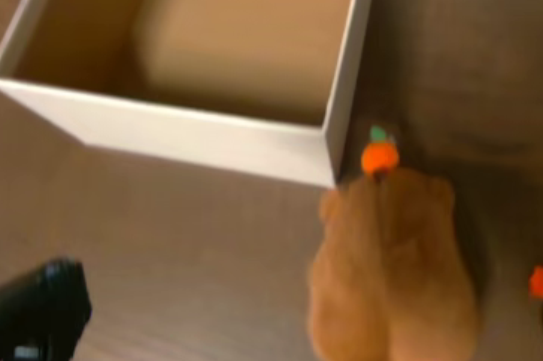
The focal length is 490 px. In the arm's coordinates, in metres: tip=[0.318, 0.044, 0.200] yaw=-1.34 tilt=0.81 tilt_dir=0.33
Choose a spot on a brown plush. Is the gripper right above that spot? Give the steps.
Brown plush: at (394, 318)
Spot straight below the gripper: (341, 309)
Error right in the image: about 0.023 m
Error up in the image: about -0.003 m
Image right, in the arm's axes = (cos(yaw), sin(yaw)) = (cos(-1.34), sin(-1.34)) = (0.229, -0.973)
Image up, in the arm's axes = (-sin(yaw), cos(yaw)) = (0.973, 0.229)
Move = error right * image right + error up * image up = 0.023 * (0.229, -0.973) + (-0.003) * (0.973, 0.229) = (0.002, -0.023) m
New position = tip + move = (0.318, 0.044) + (0.002, -0.023) = (0.320, 0.021) m
Length of the move = sqrt(0.002^2 + (-0.023)^2) = 0.023 m
Lined up (within 0.02 m)? 0.023 >= 0.02, so no
